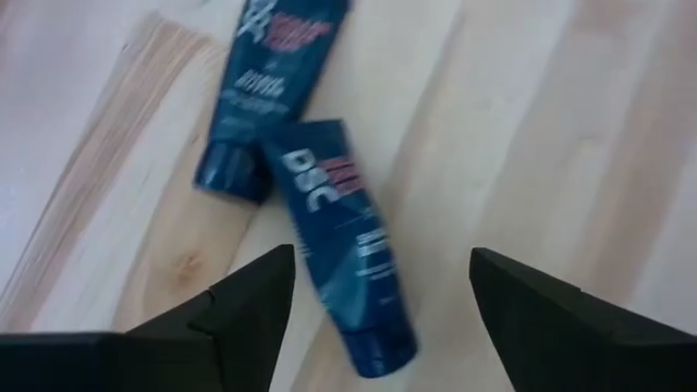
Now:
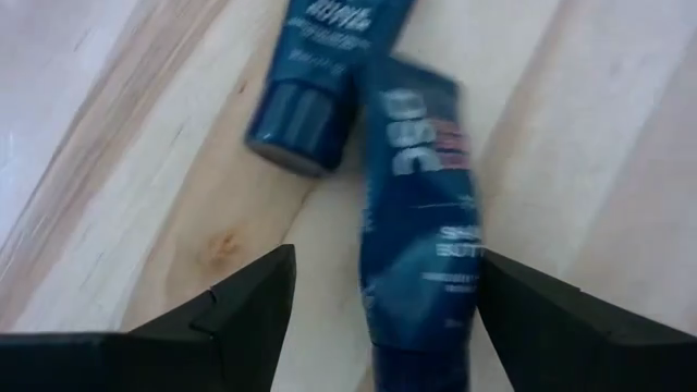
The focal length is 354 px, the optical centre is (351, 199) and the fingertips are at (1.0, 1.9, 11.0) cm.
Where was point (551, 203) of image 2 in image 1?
[443, 212]
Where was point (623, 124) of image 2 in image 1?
[494, 148]
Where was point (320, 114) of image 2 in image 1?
[247, 165]
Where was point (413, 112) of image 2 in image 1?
[307, 164]
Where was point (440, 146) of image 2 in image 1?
[336, 180]
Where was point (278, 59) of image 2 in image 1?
[214, 123]
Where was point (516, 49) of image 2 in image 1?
[406, 98]
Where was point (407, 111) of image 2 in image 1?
[304, 164]
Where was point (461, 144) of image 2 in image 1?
[352, 171]
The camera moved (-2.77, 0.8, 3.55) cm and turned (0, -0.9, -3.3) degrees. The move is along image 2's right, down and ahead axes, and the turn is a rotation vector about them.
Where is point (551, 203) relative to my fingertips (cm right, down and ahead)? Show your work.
Same point in image 1: (443, 212)
Lens distortion: small
Without the rotation = (443, 212) rotated by (0, 0.9, 3.3) degrees = (448, 218)
Parallax in x = 448 - 551 = -103 px
Pixels from centre = 448 - 351 = 97 px
Depth = (focal length × move right - pixels from centre × move ahead) / parallax = (354 × (-2.77) - 97 × 3.55) / (-103) = (-980.58 - 344.35) / (-103) = -1324.93 / (-103) = 12.9 cm
Right of the camera = (x - centre x) × depth / focal length = (551 - 351) × 12.9 / 354 = 7.3 cm
Down from the camera = (y - centre y) × depth / focal length = (203 - 199) × 12.9 / 354 = 0.1 cm
Offset = (right, down, depth) - fingertips = (7.3, 0.1, 12.9) - (1.0, 1.9, 11.0) = (6.3, -1.8, 1.9) cm
Would closing now pinch that exact spot? no
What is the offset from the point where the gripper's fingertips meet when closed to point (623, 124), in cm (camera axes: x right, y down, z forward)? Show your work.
Same point in image 1: (494, 148)
Lens distortion: small
Without the rotation = (494, 148) rotated by (0, 0.9, 3.3) degrees = (503, 156)
Parallax in x = 503 - 623 = -120 px
Pixels from centre = 503 - 351 = 152 px
Depth = (focal length × move right - pixels from centre × move ahead) / parallax = (354 × (-2.77) - 152 × 3.55) / (-120) = (-980.58 - 539.6) / (-120) = -1520.18 / (-120) = 12.7 cm
Right of the camera = (x - centre x) × depth / focal length = (623 - 351) × 12.7 / 354 = 9.8 cm
Down from the camera = (y - centre y) × depth / focal length = (124 - 199) × 12.7 / 354 = -2.7 cm
Offset = (right, down, depth) - fingertips = (9.8, -2.7, 12.7) - (1.0, 1.9, 11.0) = (8.8, -4.6, 1.7) cm
Would closing now pinch that exact spot? no
